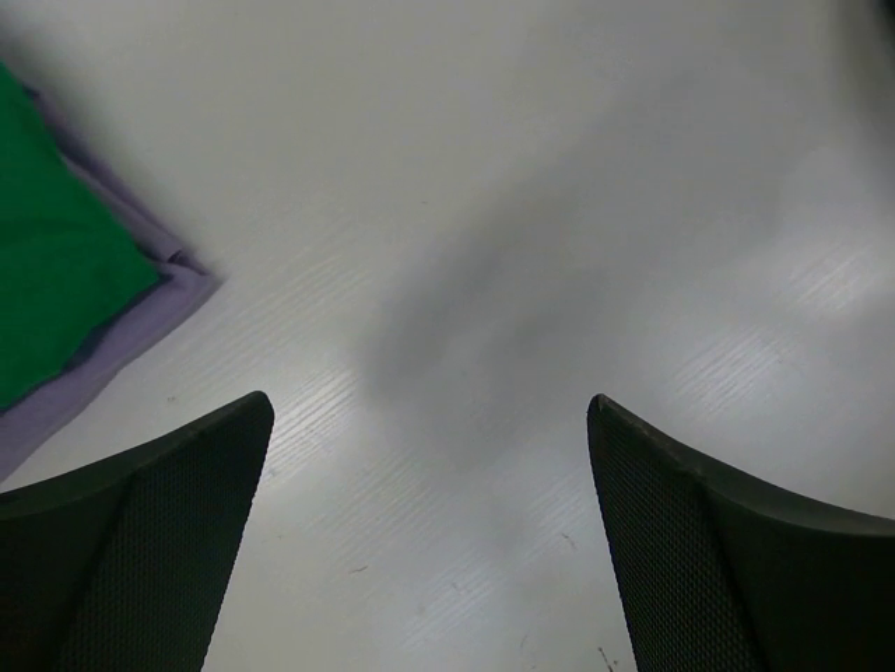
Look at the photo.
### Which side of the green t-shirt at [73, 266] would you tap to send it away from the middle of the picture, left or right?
right

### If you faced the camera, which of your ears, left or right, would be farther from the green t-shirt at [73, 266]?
left

